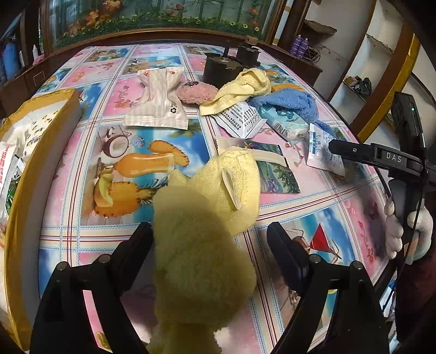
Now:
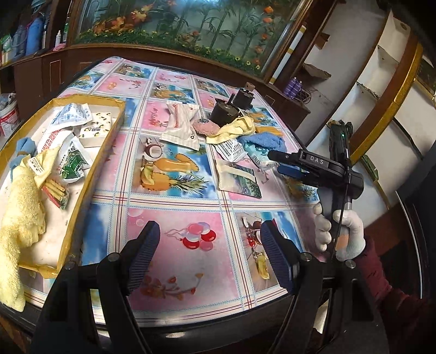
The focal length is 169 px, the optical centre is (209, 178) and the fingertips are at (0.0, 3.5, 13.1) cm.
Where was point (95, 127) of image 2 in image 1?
[38, 136]
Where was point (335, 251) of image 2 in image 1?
[405, 258]
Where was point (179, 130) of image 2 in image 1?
[149, 104]
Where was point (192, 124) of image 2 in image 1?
[175, 92]
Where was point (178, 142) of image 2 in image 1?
[152, 123]
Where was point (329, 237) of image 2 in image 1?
[400, 243]
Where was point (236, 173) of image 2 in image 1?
[254, 158]
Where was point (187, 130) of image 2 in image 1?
[162, 102]
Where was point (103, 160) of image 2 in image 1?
[46, 179]
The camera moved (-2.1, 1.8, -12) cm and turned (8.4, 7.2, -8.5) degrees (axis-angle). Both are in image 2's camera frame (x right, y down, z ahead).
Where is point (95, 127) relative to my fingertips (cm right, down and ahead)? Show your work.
Match in image 1: (38, 136)
Lens distortion: too large to triangulate
Depth by eye ≈ 21.5 cm
Right of the camera ≈ -18.3 cm
Down from the camera ≈ -8.1 cm
From the fingertips = (right, down, depth) − fingertips = (-18.3, -8.1, 21.5) − (0.0, 3.5, 13.1) = (-18.3, -11.6, 8.4) cm
Between the fingers? no
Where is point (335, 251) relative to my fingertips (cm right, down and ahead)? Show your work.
Match in image 1: (405, 258)
Lens distortion: too large to triangulate
Depth by eye ≈ 19.1 cm
Right of the camera ≈ 19.8 cm
Down from the camera ≈ 11.4 cm
From the fingertips = (right, down, depth) − fingertips = (19.8, 11.4, 19.1) − (0.0, 3.5, 13.1) = (19.8, 7.9, 6.0) cm
Between the fingers? no
